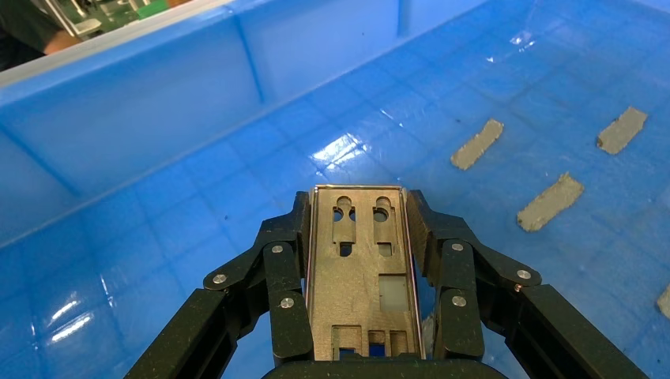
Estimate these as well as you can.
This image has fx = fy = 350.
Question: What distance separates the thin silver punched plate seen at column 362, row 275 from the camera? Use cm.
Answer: 14

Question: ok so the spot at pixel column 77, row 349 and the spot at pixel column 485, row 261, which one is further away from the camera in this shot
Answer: spot at pixel column 77, row 349

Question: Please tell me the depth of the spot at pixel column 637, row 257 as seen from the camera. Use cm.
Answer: 16

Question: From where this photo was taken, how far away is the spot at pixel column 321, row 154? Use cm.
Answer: 21

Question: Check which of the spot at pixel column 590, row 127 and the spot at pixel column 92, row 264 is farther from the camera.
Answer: spot at pixel column 590, row 127

